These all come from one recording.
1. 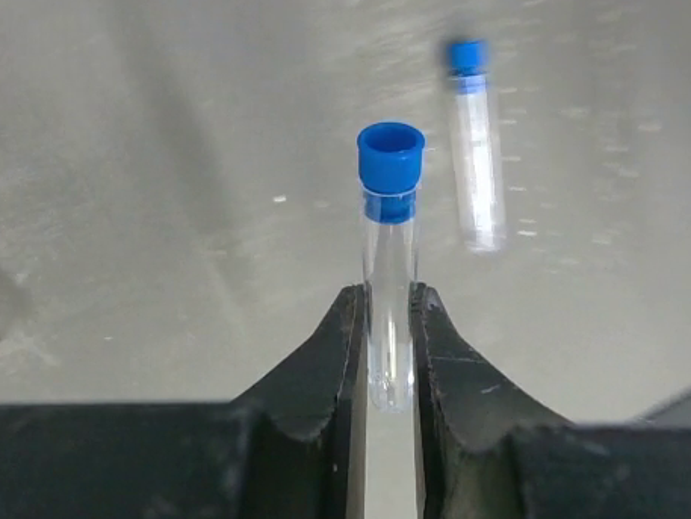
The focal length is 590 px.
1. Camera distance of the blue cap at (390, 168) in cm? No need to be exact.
11 centimeters
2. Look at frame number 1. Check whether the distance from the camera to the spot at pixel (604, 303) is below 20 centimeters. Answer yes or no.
no
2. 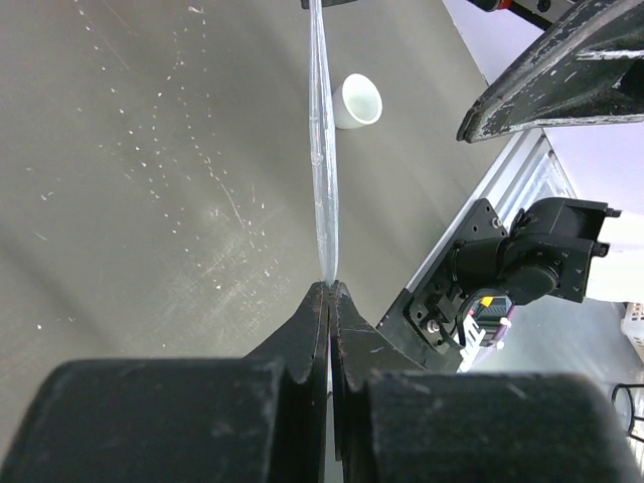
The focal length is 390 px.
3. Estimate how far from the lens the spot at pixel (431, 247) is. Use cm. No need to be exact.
44 centimeters
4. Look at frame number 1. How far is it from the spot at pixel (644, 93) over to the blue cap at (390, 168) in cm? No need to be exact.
20 centimeters
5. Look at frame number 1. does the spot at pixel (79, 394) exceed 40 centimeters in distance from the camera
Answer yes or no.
no
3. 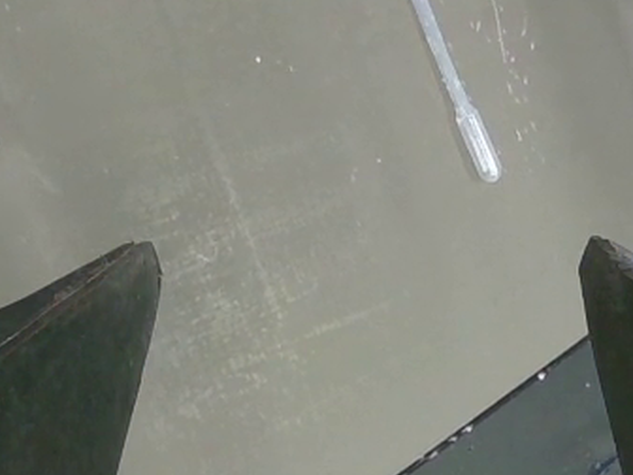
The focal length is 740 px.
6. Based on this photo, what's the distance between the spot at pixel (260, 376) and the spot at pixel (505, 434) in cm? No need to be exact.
13 centimeters
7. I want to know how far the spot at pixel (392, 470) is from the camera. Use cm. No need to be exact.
33 centimeters
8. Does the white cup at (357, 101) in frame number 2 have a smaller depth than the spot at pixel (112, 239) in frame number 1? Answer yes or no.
no
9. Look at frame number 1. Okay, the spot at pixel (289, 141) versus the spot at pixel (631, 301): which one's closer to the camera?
the spot at pixel (289, 141)
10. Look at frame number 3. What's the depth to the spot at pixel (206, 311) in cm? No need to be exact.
30 centimeters
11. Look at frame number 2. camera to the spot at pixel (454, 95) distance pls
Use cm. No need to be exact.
50 centimeters
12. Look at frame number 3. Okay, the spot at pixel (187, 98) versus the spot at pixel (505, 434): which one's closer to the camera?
the spot at pixel (187, 98)
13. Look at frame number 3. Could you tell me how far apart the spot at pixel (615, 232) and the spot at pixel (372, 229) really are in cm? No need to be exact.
17 centimeters
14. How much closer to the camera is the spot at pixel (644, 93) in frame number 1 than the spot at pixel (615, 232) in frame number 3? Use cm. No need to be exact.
17 centimeters
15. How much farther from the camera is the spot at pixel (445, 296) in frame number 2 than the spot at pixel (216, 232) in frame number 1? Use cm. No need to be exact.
20 centimeters
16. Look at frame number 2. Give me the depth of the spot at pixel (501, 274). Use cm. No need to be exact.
37 centimeters
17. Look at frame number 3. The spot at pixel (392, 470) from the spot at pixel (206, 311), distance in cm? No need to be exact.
11 centimeters
